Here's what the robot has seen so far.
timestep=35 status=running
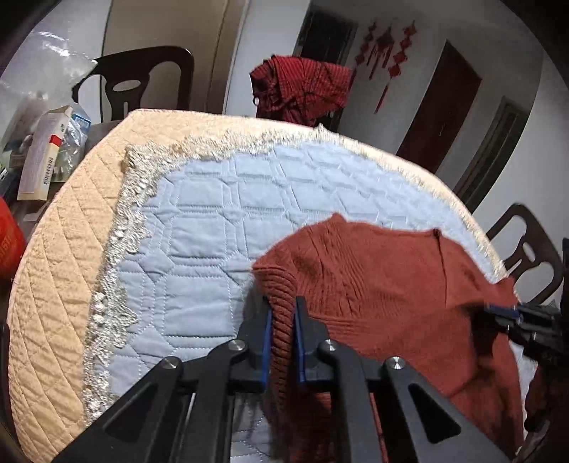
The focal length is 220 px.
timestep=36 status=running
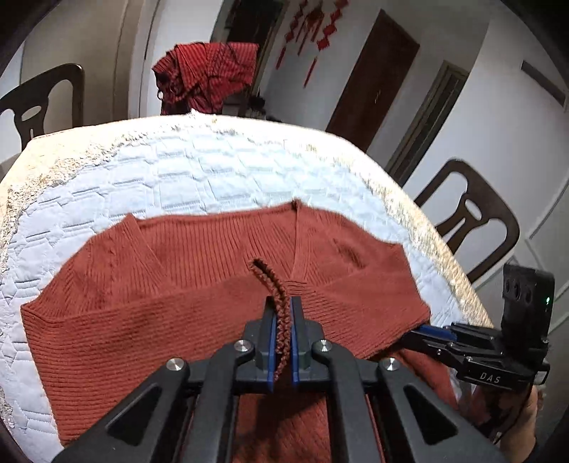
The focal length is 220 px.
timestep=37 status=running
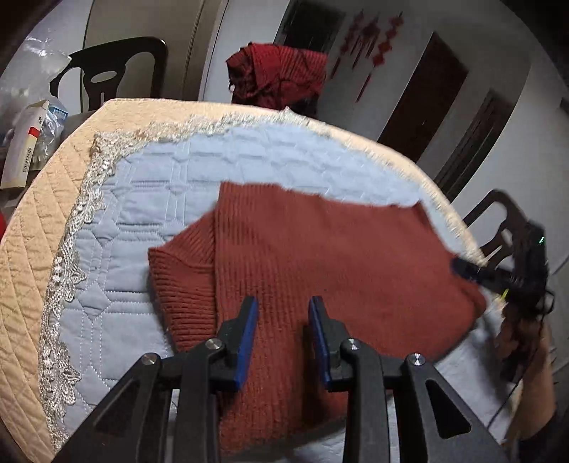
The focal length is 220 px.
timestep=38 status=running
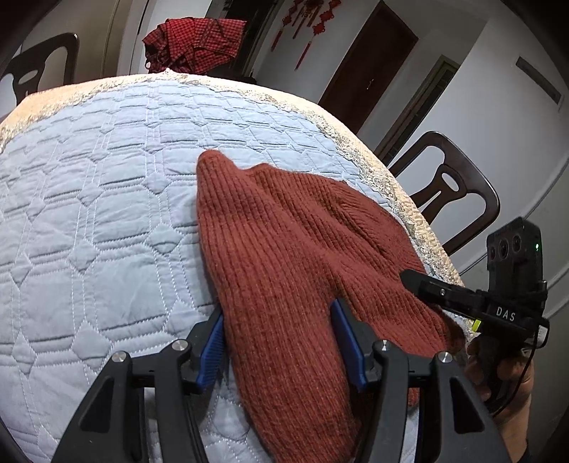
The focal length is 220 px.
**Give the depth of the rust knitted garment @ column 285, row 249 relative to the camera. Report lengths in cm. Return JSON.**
{"value_cm": 12.3}

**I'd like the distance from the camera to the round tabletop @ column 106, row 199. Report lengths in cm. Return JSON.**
{"value_cm": 12.9}

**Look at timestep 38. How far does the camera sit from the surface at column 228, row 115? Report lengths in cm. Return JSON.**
{"value_cm": 28.1}

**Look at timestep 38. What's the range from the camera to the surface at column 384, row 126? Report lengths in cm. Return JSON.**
{"value_cm": 234.4}

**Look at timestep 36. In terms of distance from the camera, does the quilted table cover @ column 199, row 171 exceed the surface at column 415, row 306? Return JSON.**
{"value": true}

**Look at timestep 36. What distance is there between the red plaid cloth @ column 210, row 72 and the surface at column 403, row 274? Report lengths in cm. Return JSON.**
{"value_cm": 101.1}

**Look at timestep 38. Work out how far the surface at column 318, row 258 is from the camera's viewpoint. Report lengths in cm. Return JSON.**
{"value_cm": 12.7}

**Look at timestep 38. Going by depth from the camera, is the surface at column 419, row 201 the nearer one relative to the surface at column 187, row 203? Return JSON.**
{"value": false}

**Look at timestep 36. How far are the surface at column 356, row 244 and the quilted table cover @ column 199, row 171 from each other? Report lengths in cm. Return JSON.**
{"value_cm": 21.7}

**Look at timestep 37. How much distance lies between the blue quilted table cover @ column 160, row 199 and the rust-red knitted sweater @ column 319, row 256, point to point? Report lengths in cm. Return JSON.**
{"value_cm": 15.3}

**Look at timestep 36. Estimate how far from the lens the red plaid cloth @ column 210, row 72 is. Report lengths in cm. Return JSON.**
{"value_cm": 68.8}

